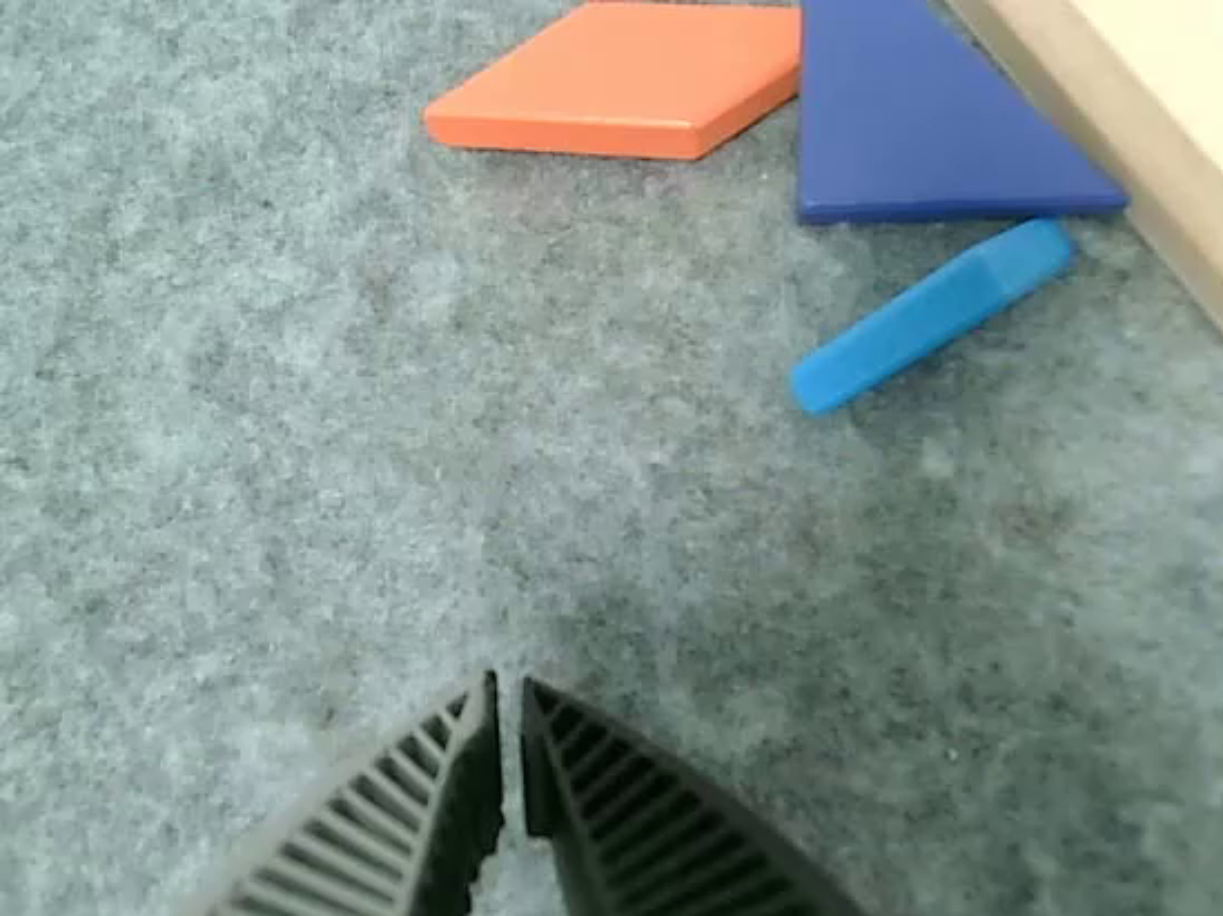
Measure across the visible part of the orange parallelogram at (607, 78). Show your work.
Physical size: about 4.9 cm
Edge pixels: (472, 74), (797, 85)
Apparent size = sqrt((797 - 472)^2 + (85 - 74)^2) = 325 px
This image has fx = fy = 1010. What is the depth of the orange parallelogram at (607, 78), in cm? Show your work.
Depth = focal length * physical size / apparent size = 1010 * 4.9 / 325 = 15.2 cm
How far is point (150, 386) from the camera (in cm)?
15.9
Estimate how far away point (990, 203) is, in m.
0.135
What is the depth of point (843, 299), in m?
0.140
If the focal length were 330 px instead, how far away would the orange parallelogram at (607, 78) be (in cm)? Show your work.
Depth = focal length * physical size / apparent size = 330 * 4.9 / 325 = 5.0 cm
